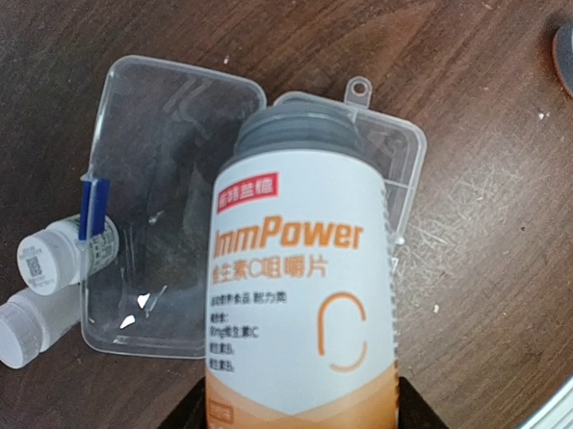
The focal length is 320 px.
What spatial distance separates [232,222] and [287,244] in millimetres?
15

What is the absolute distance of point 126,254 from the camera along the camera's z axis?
6.07 inches

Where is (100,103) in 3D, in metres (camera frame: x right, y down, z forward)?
(-0.095, -0.057, 0.141)

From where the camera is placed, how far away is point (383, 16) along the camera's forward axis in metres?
0.131

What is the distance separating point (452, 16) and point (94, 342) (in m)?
0.270

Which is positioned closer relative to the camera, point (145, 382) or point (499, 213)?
point (499, 213)

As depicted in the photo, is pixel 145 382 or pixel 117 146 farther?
pixel 145 382

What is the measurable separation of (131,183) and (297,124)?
0.102 m

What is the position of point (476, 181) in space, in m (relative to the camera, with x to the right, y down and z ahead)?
(0.094, -0.017, 0.142)

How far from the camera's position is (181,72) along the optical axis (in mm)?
139

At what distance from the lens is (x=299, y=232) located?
6.8 centimetres

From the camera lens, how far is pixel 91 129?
14.4cm

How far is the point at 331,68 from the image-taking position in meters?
0.136

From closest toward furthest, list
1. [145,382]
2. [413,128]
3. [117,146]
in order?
[413,128] → [117,146] → [145,382]

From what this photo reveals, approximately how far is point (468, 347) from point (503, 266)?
0.169 ft

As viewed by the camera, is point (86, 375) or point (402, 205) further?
point (86, 375)

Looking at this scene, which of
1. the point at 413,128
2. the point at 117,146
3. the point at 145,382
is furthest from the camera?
the point at 145,382

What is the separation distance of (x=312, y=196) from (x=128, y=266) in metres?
0.126

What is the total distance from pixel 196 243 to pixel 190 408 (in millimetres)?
89

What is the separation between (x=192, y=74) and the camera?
5.46 inches

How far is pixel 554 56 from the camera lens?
0.125 metres

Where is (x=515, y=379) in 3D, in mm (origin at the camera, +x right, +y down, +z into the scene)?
(154, 110, 161)

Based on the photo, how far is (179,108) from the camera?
0.142 m
